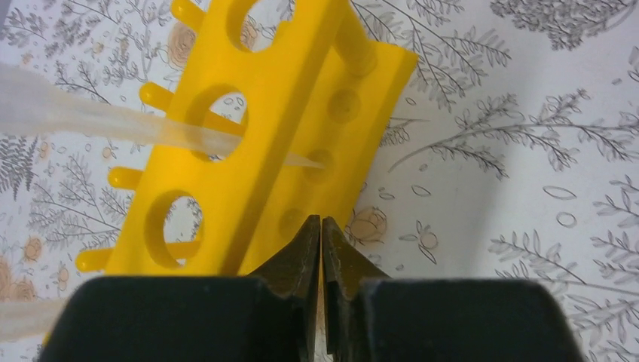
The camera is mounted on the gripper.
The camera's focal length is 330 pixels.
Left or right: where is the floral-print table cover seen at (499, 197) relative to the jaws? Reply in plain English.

Looks like right.

